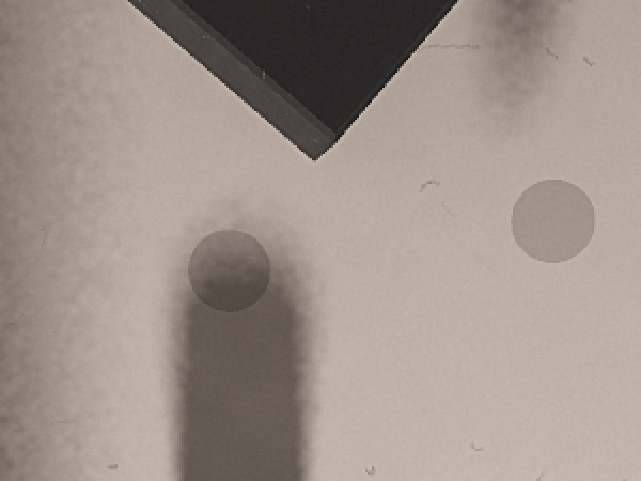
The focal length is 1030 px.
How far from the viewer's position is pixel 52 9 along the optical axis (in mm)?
174

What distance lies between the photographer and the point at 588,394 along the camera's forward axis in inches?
7.13

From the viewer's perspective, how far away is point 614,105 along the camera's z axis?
0.588ft

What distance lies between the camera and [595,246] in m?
0.180

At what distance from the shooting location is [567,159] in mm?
179

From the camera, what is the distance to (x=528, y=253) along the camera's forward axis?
18.0cm
